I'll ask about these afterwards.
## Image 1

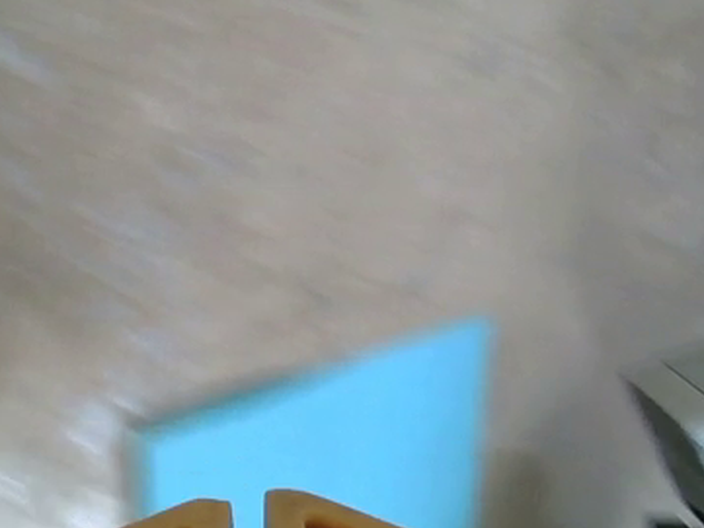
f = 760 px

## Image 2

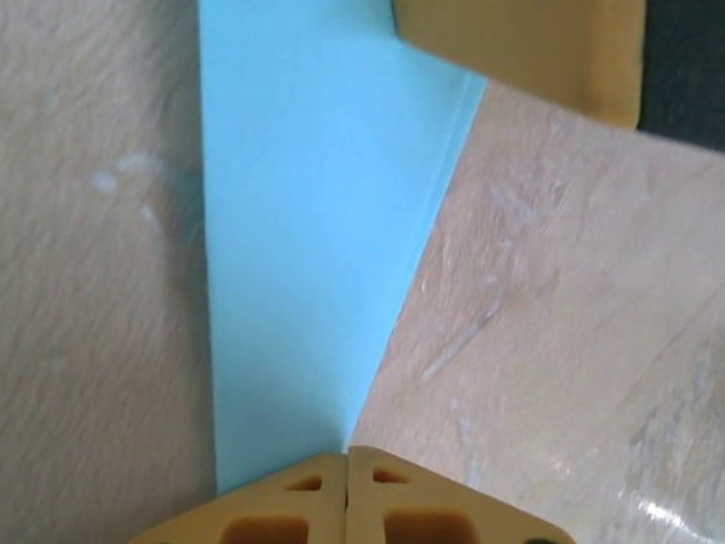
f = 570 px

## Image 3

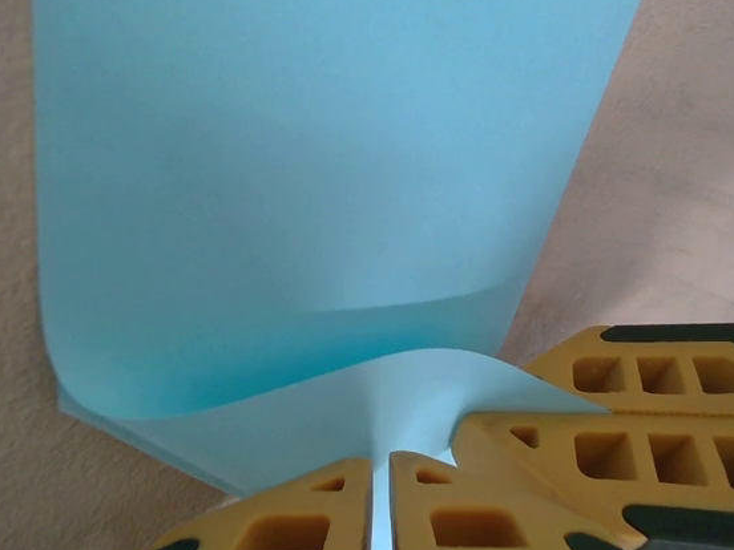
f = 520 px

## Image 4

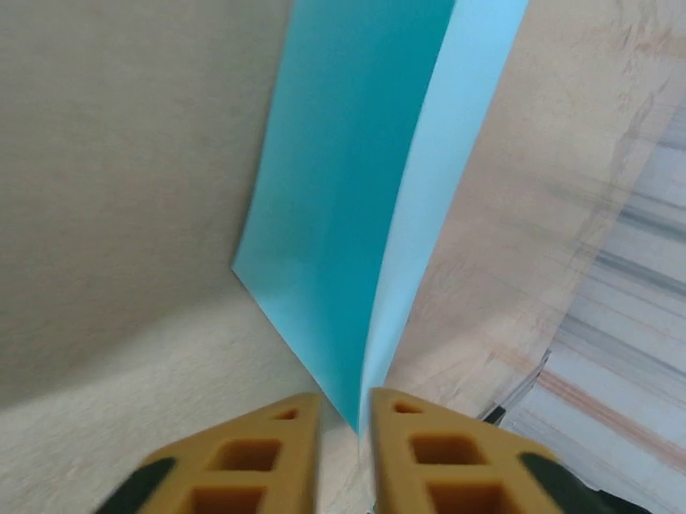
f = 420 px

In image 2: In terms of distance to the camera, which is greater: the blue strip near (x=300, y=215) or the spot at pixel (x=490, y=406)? The spot at pixel (x=490, y=406)
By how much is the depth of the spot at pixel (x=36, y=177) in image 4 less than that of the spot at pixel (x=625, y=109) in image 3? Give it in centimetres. 5.8 centimetres
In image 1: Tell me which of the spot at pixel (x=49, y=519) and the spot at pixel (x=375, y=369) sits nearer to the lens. The spot at pixel (x=49, y=519)
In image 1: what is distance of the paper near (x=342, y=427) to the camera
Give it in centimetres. 15.9 centimetres
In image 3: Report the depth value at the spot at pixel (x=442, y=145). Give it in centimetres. 8.7 centimetres
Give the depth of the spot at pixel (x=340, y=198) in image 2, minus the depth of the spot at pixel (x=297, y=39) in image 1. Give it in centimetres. -4.4 centimetres
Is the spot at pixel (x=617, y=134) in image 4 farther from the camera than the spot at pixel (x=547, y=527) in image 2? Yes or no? Yes
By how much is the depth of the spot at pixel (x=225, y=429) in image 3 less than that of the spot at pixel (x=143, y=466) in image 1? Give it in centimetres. 4.7 centimetres
